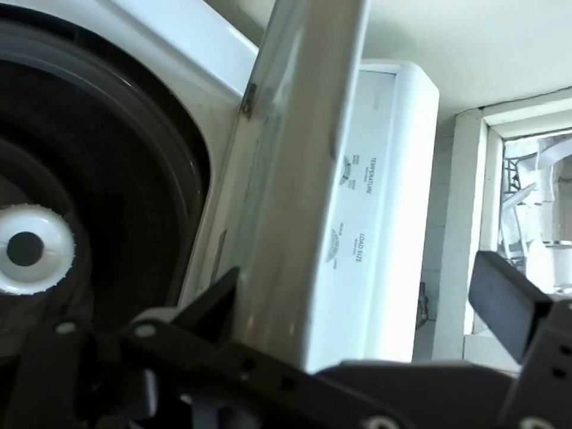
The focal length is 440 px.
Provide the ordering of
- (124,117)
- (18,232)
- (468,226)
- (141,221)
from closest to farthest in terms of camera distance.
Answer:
(18,232), (124,117), (468,226), (141,221)

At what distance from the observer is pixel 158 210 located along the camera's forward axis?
0.859m

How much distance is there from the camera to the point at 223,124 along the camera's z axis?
597mm

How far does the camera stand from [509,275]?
13.7 centimetres

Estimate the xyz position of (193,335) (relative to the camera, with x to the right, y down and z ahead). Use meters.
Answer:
(-0.022, 0.029, 0.103)

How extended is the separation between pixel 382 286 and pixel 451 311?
237 millimetres

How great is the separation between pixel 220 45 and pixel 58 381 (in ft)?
1.803

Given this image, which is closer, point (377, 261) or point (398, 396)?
point (398, 396)

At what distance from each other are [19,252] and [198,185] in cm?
23.5

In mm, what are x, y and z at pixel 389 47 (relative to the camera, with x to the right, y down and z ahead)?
(155, -250, 664)

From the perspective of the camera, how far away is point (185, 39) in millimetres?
532

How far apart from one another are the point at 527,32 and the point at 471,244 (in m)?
0.308

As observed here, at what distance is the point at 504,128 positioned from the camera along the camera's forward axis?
0.766 m

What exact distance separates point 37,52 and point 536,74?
676mm

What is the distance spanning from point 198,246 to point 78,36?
0.925 feet

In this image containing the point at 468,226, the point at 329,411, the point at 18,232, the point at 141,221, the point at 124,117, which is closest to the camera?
the point at 329,411

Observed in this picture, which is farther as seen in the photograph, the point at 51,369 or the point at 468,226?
the point at 468,226

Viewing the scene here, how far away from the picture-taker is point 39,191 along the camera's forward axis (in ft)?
2.977

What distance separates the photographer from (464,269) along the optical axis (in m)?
0.687

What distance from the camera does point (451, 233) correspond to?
28.40 inches

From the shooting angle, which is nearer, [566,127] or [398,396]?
[398,396]

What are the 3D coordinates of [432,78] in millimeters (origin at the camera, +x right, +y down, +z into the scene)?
(236, -220, 716)

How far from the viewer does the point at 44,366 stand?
89 millimetres
